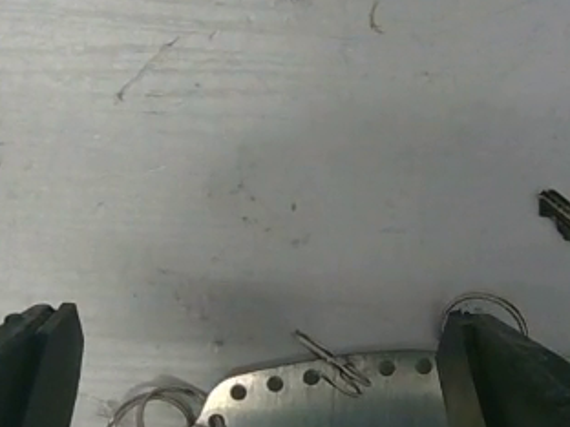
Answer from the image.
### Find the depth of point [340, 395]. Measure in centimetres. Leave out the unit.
20.6

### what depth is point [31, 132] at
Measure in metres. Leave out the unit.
0.198

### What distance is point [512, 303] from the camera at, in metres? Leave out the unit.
0.203

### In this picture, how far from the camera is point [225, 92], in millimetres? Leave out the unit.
197

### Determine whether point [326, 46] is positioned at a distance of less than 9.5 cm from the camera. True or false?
False

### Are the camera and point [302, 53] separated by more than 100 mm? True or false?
True

